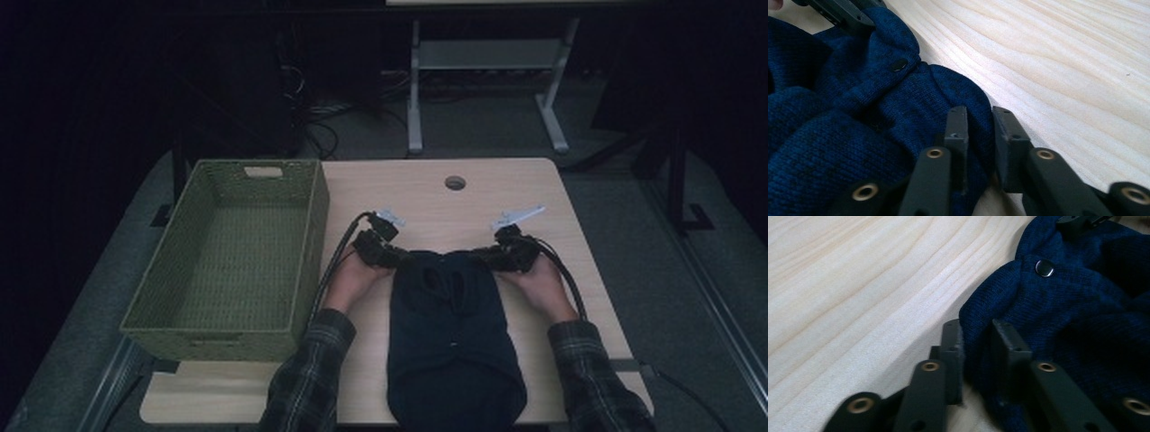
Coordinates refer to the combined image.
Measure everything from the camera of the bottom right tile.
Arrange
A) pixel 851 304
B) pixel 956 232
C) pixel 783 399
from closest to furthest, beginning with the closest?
pixel 783 399 < pixel 851 304 < pixel 956 232

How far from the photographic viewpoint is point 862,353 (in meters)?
0.103

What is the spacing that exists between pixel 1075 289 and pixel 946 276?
7.6cm

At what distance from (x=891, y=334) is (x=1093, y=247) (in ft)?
0.479

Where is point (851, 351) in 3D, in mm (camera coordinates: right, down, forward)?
(-56, 15, 102)

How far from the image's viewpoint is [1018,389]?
7.3 centimetres

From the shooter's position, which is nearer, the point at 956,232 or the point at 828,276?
the point at 828,276

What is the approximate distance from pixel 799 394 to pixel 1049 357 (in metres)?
0.120

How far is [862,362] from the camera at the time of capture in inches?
3.97

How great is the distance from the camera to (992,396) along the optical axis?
0.087m

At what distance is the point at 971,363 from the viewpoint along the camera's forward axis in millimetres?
89

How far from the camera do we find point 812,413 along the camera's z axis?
0.089 meters

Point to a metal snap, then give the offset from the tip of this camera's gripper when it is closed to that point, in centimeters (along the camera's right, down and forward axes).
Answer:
(1044,269), offset (3.5, -3.5, -0.9)

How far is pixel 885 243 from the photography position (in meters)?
0.132

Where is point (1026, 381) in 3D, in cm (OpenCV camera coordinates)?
(2.5, 2.1, 7.0)

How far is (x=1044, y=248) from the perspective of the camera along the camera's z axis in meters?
0.126

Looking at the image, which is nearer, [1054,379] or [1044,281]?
[1054,379]

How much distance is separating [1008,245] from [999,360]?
10.9cm
